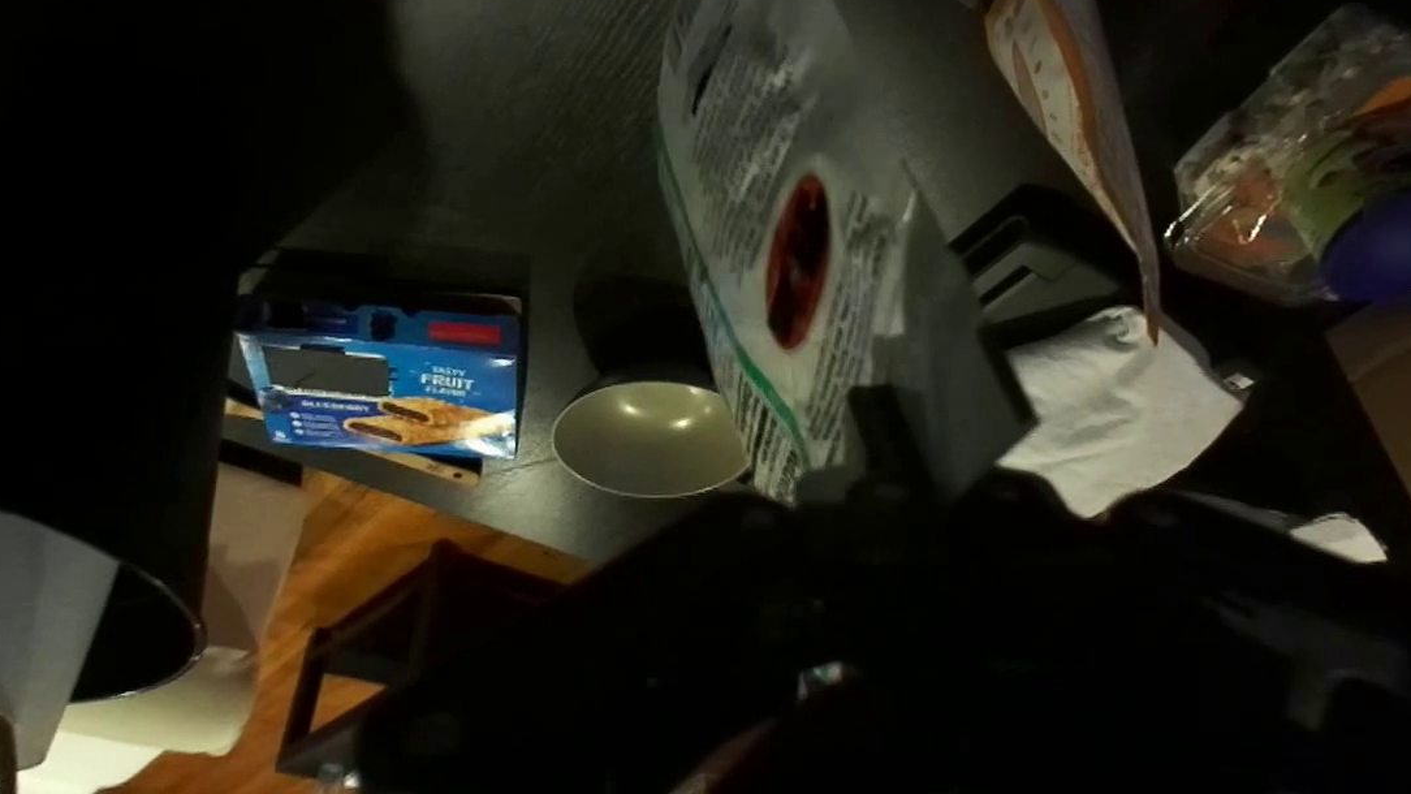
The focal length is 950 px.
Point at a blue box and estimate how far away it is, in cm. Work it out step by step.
Pixel: (387, 379)
Edges: (247, 368), (519, 388)
Apparent size = sqrt((519 - 247)**2 + (388 - 368)**2) = 273 px
Actual size ~ 19.6 cm
Depth = focal length * actual size / apparent size = 950 * 19.6 / 273 = 68.2 cm
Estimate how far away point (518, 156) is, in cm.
61.4
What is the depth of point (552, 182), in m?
0.63
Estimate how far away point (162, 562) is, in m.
0.46
